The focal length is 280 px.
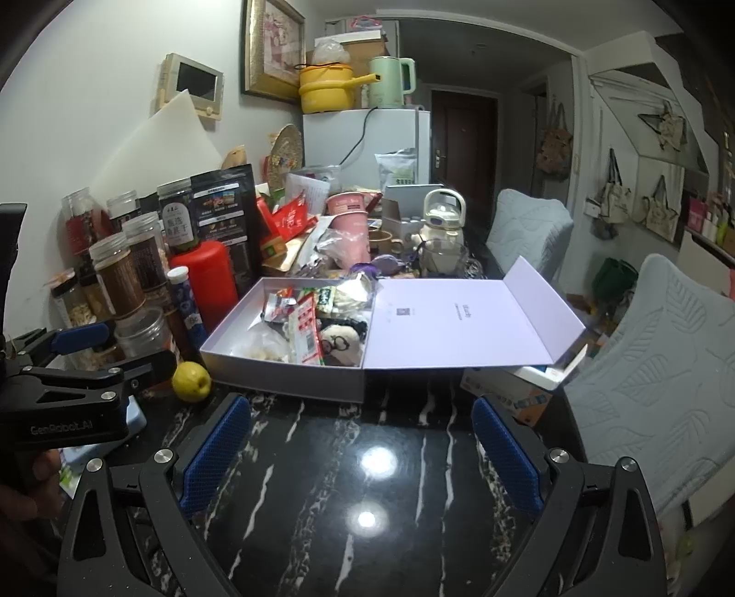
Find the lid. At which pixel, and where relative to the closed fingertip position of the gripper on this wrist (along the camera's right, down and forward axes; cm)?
(464, 317), offset (13.7, -3.1, 23.5)

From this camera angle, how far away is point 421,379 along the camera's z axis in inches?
14.57

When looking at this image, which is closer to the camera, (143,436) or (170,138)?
(143,436)

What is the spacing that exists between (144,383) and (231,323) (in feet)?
1.05

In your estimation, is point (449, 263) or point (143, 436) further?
point (449, 263)

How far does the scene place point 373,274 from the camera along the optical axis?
1.643 ft

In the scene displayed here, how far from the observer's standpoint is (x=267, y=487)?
0.24 m

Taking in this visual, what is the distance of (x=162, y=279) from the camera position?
330 millimetres

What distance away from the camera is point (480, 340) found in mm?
319

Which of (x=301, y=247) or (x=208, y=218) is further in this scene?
(x=301, y=247)

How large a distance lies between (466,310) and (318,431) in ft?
0.83

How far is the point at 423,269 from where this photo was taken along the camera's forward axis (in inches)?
20.12

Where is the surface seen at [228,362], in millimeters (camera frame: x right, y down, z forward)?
(-170, 63, 330)

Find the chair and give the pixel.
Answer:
(653,395)

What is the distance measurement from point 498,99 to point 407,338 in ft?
13.17

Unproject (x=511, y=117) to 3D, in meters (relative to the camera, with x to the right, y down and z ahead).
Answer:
(1.872, -2.442, 2.530)

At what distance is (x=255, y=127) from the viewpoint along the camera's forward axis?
770 mm

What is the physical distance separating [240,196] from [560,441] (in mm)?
628

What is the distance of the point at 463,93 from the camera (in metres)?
2.73
